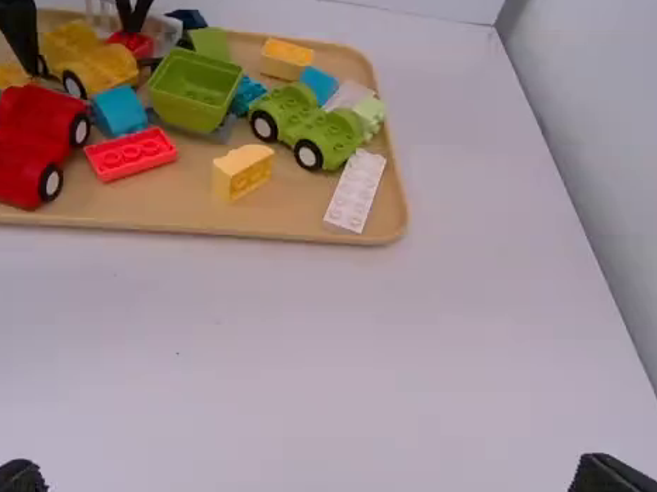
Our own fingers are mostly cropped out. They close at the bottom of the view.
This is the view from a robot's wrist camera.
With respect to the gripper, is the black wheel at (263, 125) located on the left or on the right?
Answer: left
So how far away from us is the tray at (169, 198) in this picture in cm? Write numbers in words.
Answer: forty-three centimetres
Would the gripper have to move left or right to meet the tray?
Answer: left
